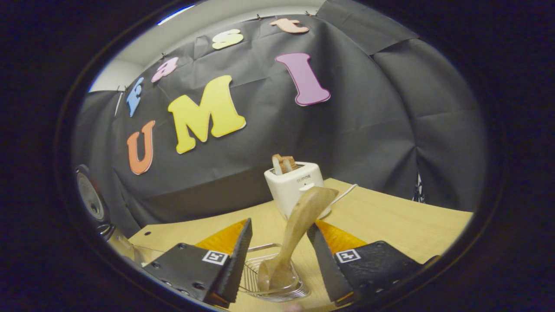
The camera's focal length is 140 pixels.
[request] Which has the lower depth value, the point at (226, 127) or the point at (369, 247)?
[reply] point at (369, 247)
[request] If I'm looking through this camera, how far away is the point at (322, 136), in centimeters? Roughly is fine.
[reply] 53
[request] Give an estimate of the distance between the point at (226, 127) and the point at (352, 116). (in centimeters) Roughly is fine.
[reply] 51
